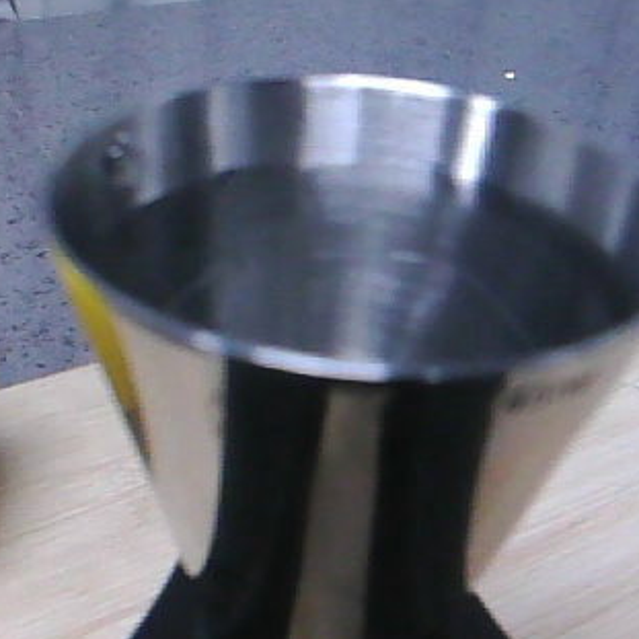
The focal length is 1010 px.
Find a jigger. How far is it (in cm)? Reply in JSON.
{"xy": [362, 294], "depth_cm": 9.6}
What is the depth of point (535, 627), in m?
0.188
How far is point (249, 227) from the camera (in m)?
0.095
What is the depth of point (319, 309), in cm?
9.6
